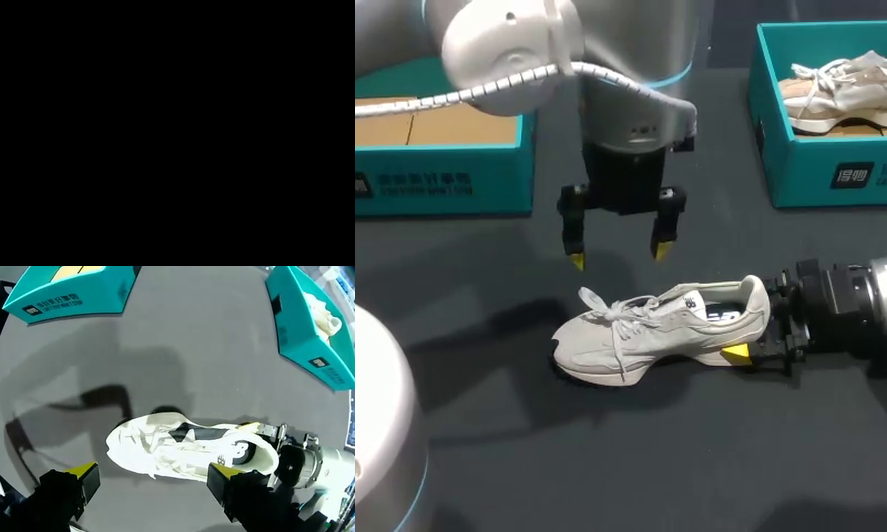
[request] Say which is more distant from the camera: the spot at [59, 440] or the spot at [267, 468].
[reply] The spot at [59, 440]
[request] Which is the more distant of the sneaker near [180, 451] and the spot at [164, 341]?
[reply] The spot at [164, 341]
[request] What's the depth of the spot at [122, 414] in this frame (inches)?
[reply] 11.1 in
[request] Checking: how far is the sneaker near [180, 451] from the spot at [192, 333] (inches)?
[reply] 9.3 in
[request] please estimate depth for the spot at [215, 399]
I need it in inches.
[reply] 11.7 in
